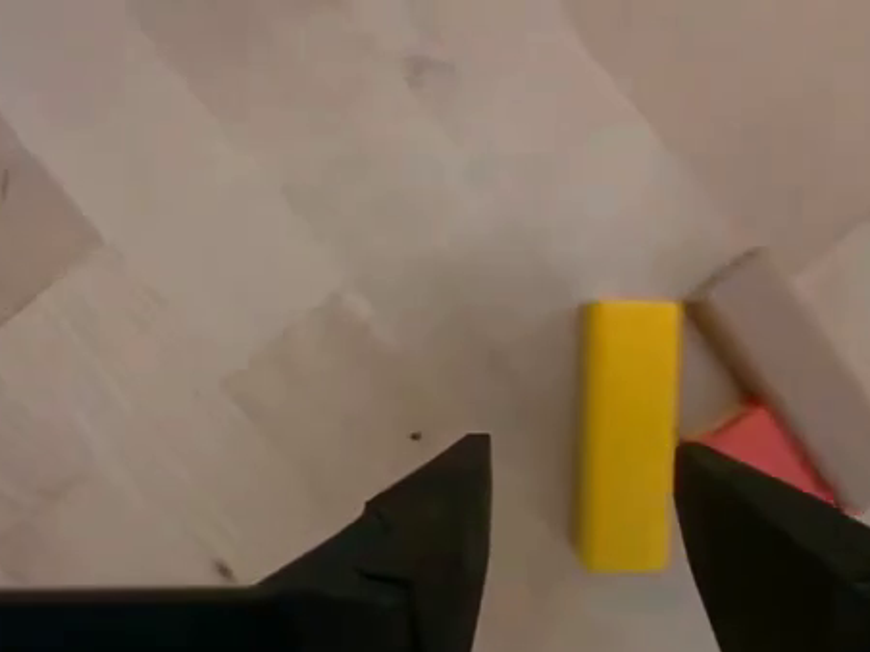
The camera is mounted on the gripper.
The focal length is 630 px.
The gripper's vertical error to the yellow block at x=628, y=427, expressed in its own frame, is 21 mm down.
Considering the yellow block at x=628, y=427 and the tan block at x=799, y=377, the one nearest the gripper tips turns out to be the yellow block.
